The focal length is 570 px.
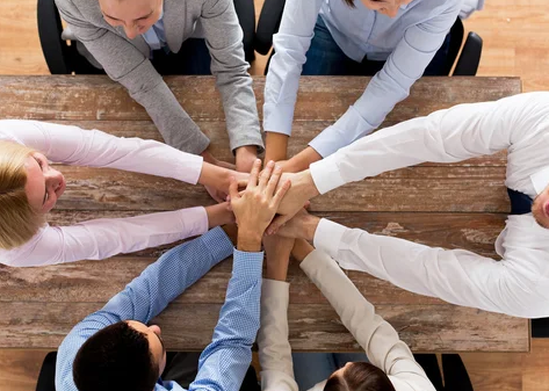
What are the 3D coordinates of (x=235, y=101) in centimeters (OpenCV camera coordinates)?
(-13, -31, 184)

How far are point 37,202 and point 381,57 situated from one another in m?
1.31

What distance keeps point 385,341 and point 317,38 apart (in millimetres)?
1153

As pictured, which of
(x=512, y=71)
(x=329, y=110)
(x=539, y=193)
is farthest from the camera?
(x=512, y=71)

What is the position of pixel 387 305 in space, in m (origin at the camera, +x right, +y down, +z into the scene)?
(0.36, 0.35, 1.80)

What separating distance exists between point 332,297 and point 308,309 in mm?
100

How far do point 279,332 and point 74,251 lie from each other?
0.67m

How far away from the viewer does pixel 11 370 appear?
2.50 metres

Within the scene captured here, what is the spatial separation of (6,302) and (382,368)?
3.89ft

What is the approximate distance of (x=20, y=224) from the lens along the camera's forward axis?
1.51 metres

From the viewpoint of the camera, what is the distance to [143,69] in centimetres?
179

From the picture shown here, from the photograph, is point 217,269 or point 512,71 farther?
point 512,71

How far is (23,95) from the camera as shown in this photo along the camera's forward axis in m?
1.86

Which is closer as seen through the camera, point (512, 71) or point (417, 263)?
point (417, 263)

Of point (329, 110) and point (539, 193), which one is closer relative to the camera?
point (539, 193)

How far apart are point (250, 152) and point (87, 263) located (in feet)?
2.07

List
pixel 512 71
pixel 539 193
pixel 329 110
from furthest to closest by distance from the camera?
pixel 512 71, pixel 329 110, pixel 539 193

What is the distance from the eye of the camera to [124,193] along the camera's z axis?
72.2 inches

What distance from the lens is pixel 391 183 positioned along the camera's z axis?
6.04 feet

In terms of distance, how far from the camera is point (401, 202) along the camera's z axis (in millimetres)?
1835

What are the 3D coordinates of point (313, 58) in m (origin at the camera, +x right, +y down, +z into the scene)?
(0.15, -0.53, 2.18)

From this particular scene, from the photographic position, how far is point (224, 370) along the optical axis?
66.1 inches

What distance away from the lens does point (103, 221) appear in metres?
1.75
